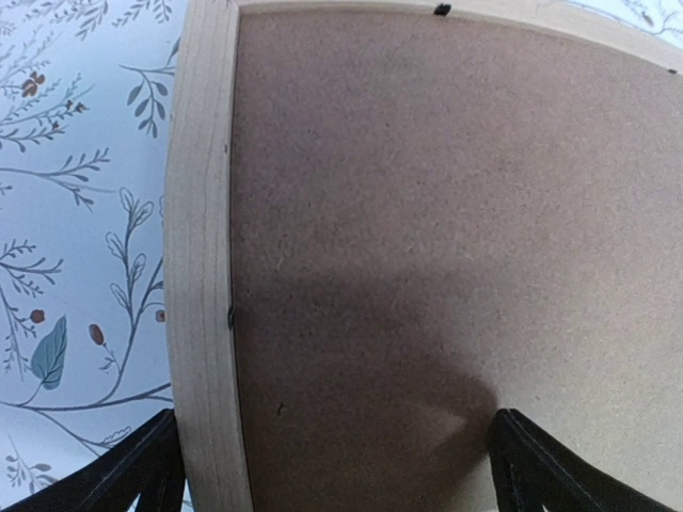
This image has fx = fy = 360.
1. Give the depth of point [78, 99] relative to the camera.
About 11.3 cm
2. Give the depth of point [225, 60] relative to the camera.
About 10.7 cm
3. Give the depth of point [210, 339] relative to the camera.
About 9.6 cm
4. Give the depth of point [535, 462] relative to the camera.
About 6.7 cm
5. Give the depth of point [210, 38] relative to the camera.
About 10.9 cm
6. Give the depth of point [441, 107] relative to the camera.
About 10.8 cm
